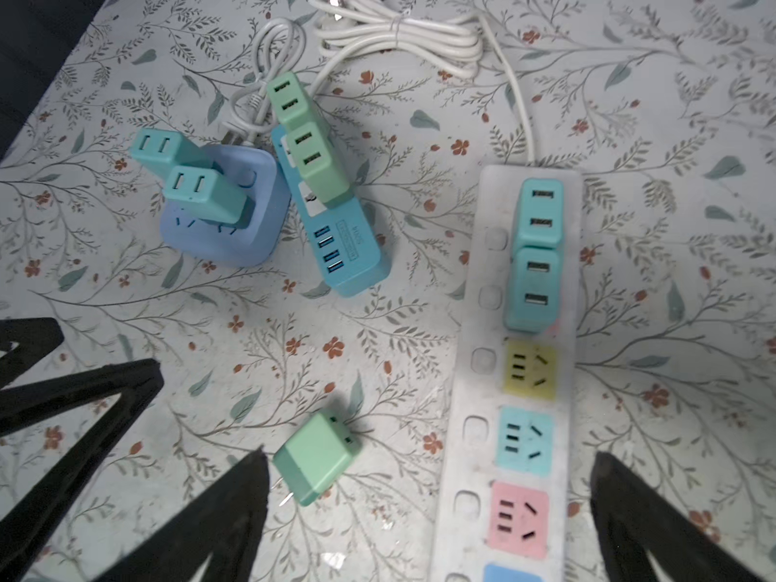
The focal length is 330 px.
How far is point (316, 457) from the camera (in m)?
0.225
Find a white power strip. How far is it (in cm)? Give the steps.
Location: (500, 524)
Opposite edges: (454, 372), (572, 380)
Span in pixels = √((572 - 454)² + (380 - 372)²) = 118 px
Real span ≈ 7.7 cm
Distance from the camera = focal length · real span / span in pixels = 330 · 7.7 / 118 = 21.5 cm
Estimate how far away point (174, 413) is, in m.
0.272
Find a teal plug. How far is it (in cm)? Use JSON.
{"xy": [161, 148], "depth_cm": 24.7}
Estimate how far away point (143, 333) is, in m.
0.294
